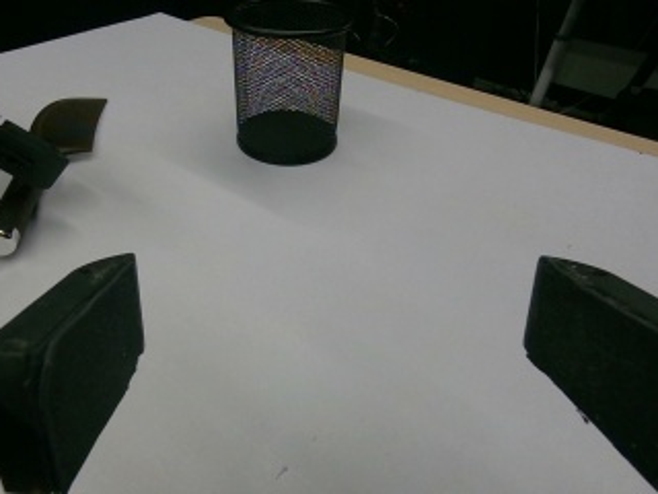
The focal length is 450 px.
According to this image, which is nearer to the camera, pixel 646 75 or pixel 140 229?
pixel 140 229

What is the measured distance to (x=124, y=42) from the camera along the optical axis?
0.52 metres

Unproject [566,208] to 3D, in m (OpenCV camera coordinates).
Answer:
(0.167, -0.027, 0.329)

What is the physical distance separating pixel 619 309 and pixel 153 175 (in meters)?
0.31

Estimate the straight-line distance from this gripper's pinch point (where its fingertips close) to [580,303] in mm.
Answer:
54

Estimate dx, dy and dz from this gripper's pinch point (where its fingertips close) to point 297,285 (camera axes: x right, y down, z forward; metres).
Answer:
(-0.018, 0.015, 0.141)

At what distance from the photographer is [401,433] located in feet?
0.64

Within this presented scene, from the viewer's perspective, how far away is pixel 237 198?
30.8 cm

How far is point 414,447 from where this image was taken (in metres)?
0.19

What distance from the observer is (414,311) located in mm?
247

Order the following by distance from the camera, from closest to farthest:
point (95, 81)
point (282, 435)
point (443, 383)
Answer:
point (282, 435) → point (443, 383) → point (95, 81)

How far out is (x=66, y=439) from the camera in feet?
0.20

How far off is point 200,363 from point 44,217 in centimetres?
15.9

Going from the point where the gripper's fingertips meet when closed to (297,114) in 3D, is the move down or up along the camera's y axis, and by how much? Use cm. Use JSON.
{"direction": "up", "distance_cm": 10.1}

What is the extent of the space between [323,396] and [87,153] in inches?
10.54

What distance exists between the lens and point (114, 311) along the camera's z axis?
0.252 ft

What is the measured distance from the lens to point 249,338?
0.734ft

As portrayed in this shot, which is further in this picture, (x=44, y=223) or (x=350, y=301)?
(x=44, y=223)

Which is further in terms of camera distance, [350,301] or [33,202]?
[33,202]

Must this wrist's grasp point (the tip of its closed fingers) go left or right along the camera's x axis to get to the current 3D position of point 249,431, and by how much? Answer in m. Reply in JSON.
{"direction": "left", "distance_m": 0.034}

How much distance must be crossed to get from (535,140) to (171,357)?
34.8 centimetres

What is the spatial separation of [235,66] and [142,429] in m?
0.24

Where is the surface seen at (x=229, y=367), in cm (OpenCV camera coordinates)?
(-4.8, 5.7, 21.0)

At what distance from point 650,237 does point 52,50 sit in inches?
23.36

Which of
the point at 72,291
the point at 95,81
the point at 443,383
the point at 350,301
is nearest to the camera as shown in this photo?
the point at 72,291

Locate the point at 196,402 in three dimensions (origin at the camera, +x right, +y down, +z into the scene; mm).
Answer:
(-59, 69, 195)

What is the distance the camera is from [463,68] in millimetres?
1876
